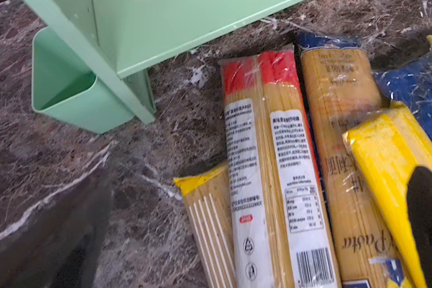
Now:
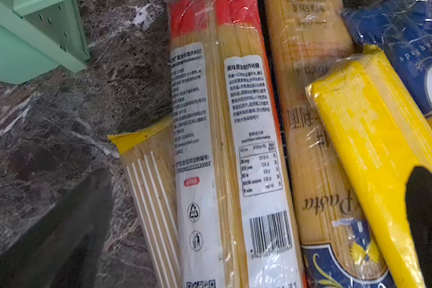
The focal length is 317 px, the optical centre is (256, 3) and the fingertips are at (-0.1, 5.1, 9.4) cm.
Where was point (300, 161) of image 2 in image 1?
[338, 204]
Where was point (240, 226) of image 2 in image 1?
[288, 259]
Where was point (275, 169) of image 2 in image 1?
[316, 210]
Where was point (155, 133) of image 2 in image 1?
[213, 178]
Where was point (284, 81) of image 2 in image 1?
[321, 133]
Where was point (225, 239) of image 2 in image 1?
[276, 270]
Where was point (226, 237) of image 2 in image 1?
[276, 268]
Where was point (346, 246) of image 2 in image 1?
[382, 282]
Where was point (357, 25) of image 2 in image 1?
[387, 84]
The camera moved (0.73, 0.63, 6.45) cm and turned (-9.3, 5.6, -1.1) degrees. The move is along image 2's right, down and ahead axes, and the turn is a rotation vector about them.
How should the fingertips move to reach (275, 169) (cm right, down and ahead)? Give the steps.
Match in image 1: (316, 210)
Lens distortion: small, but non-square pixels can throw off triangulation
Estimated depth ≈ 22.5 cm
Right of the camera ≈ 1.3 cm
Down from the camera ≈ 11.0 cm
Offset = (right, down, depth) - fingertips = (1.3, 11.0, 22.5) - (-0.1, 5.1, 9.4) = (1.4, 5.9, 13.1) cm
Would closing now pinch that exact spot? no
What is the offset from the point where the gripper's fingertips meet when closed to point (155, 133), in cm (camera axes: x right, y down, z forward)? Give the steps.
Match in image 1: (213, 178)
Lens distortion: small
Corrected for the turn = (213, 178) rotated by (9.3, -5.6, 1.1) degrees = (182, 117)
Parallax in x = 182 - 155 = 27 px
Pixels from centre = 182 - 256 = -74 px
Depth = (focal length × move right - pixels from centre × move ahead) / parallax = (317 × 0.73 - (-74) × 6.45) / 27 = (231.41 - (-477.3)) / 27 = 708.71 / 27 = 26.2 cm
Right of the camera ≈ -8.4 cm
Down from the camera ≈ 10.1 cm
Offset = (right, down, depth) - fingertips = (-8.4, 10.1, 26.2) - (-0.1, 5.1, 9.4) = (-8.3, 5.0, 16.8) cm
Would closing now pinch that exact spot? no
